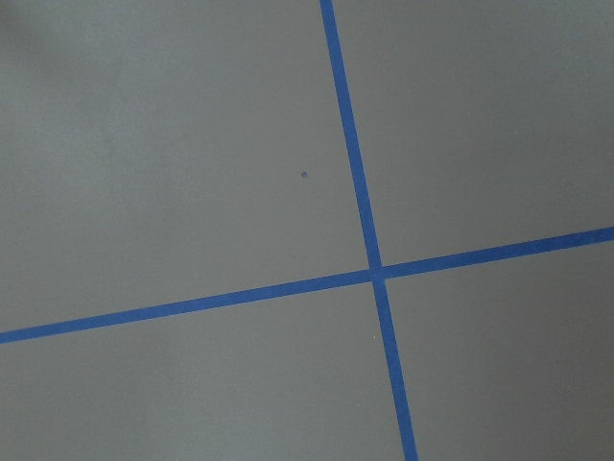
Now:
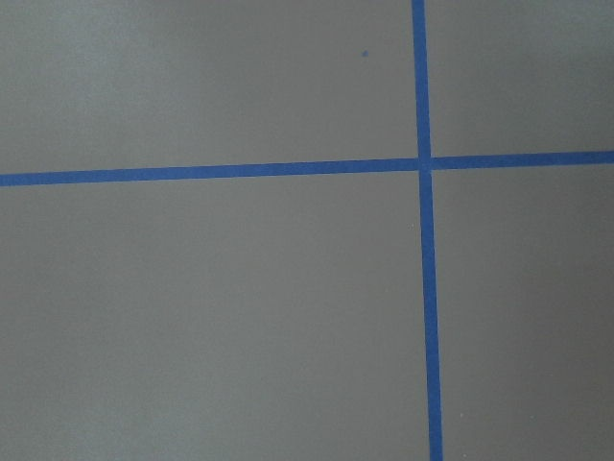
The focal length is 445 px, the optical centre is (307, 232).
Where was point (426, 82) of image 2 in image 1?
[366, 193]
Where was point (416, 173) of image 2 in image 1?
[370, 284]
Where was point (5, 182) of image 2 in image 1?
[2, 338]
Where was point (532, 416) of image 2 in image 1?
out of view
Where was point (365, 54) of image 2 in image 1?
[304, 175]
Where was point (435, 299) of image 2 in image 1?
[407, 407]
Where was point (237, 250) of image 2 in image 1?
[211, 378]
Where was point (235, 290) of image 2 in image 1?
[215, 417]
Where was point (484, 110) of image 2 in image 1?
[427, 214]
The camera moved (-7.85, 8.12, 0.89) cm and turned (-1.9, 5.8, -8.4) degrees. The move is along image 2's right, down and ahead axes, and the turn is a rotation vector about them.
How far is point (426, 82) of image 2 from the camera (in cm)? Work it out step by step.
Same point in image 1: (366, 193)
Lens distortion: small
Without the rotation = (366, 193) rotated by (1.9, -5.8, 8.4) degrees = (327, 184)
Shift in y = 184 - 82 = 102 px
Pixels from centre = 184 - 232 = -48 px
Depth = (focal length × move down - pixels from centre × move ahead) / shift = (445 × 8.12 - (-48) × 0.89) / 102 = (3613.4 - (-42.72)) / 102 = 3656.12 / 102 = 35.8 cm
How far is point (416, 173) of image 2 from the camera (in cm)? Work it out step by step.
Same point in image 1: (370, 284)
Lens distortion: small
Without the rotation = (370, 284) rotated by (1.9, -5.8, 8.4) degrees = (317, 274)
Shift in y = 274 - 173 = 101 px
Pixels from centre = 274 - 232 = 42 px
Depth = (focal length × move down - pixels from centre × move ahead) / shift = (445 × 8.12 - 42 × 0.89) / 101 = (3613.4 - 37.38) / 101 = 3576.02 / 101 = 35.4 cm
